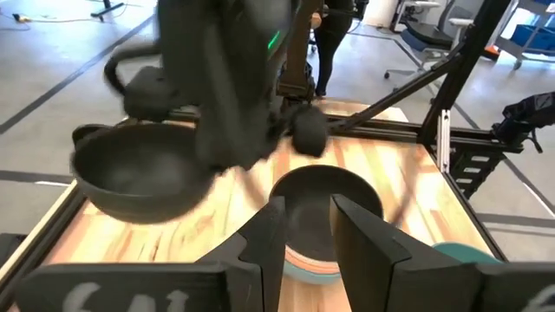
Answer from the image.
The black bowl at pixel <313, 182>, left of the hand or right of it?
=> Should be right.
How far forward of the tool tip is the black bowl at pixel <313, 182>, along the tool axis (cm)? A rough figure will do.
=> 30 cm from the fingertips.
